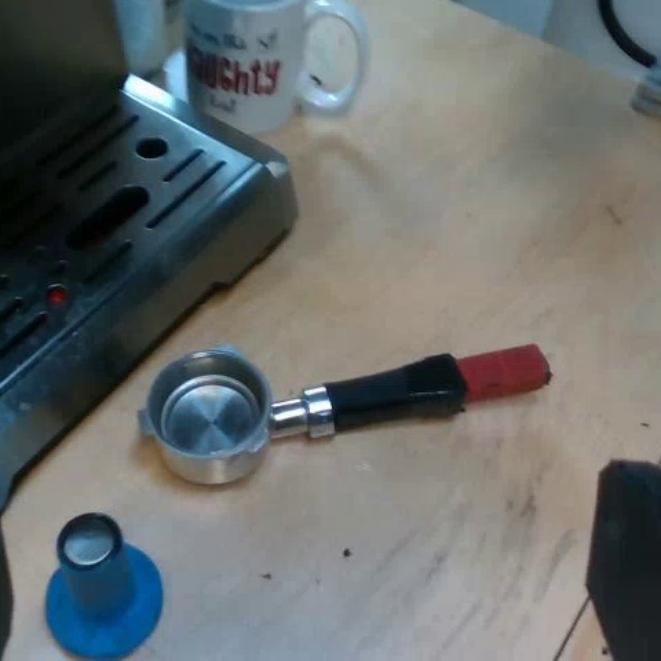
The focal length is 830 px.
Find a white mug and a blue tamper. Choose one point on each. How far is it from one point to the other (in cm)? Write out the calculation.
White mug: pixel (260, 55), depth ~ 52.5 cm
Blue tamper: pixel (101, 585), depth ~ 32.3 cm
Difference in the image plane ~ 28.1 cm
Depth difference = 52.5 - 32.3 = 20.2 cm
Distance = sqrt(difference in the image plane**2 + depth difference**2) = sqrt(28.1**2 + 20.2**2) = 34.6 cm
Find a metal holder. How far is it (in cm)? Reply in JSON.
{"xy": [207, 419], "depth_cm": 41.3}
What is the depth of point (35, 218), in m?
0.437
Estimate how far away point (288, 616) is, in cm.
37.5
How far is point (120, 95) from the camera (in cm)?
50.2
